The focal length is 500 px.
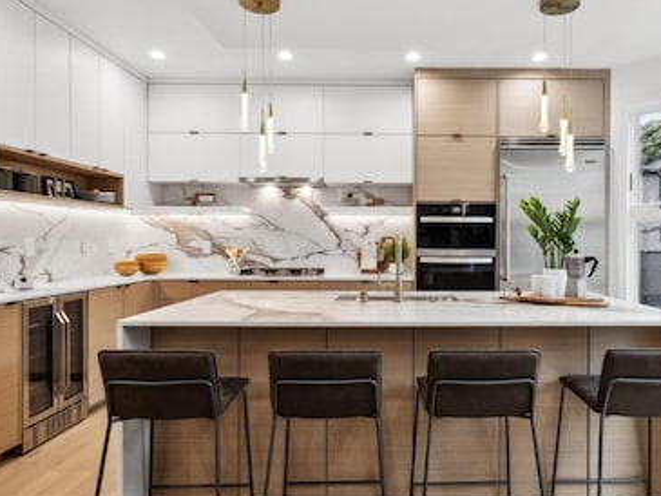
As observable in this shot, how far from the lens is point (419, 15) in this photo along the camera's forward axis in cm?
286

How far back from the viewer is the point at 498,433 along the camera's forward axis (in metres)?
2.18

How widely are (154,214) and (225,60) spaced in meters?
1.67

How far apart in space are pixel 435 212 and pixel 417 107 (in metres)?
0.94

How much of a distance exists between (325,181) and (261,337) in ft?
8.71

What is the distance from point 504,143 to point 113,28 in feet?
10.4

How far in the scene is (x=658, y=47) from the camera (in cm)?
363

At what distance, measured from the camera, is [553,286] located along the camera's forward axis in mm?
2425

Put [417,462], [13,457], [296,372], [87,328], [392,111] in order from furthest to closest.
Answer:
[392,111]
[87,328]
[13,457]
[417,462]
[296,372]

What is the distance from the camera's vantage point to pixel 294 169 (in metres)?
4.80

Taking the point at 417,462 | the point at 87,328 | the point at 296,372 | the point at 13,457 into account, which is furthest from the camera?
the point at 87,328

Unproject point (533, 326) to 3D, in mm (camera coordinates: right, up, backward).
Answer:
(875, -337, -2022)

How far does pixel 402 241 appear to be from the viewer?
7.99ft

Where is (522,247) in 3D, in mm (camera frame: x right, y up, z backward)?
(1689, 8, -4137)

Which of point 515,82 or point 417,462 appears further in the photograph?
point 515,82

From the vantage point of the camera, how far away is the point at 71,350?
11.6ft

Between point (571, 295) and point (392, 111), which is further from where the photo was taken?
point (392, 111)

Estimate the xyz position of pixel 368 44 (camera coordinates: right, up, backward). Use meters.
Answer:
(0.28, 1.37, -3.34)

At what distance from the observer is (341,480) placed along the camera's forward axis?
2.27m

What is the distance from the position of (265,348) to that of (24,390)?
65.2 inches

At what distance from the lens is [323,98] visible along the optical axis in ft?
15.7

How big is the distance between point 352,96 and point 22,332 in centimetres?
318
